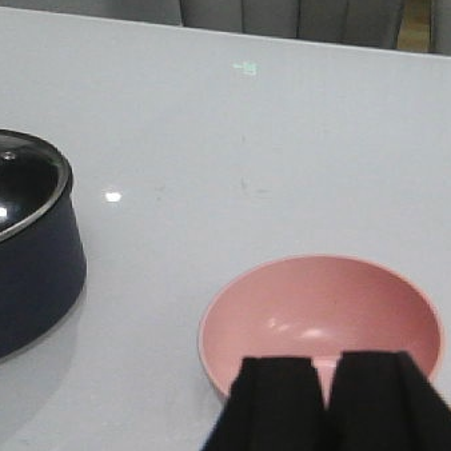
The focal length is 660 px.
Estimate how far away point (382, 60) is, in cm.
86.3
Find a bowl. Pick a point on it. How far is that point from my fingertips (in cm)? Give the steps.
Where the fingertips would meet: pixel (328, 404), depth ≈ 11.7 cm
Bowl: pixel (322, 314), depth ≈ 40.9 cm
Ahead = object depth - fingertip depth = 40.9 - 11.7 = 29.2 cm
Right of the fingertips ≈ 0.4 cm
Down from the fingertips ≈ 2.4 cm
Distance = sqrt(ahead^2 + right^2 + down^2) = sqrt(29.2^2 + 0.4^2 + 2.4^2) = 29.3 cm
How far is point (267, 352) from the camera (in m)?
0.394
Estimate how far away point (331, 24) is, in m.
1.358
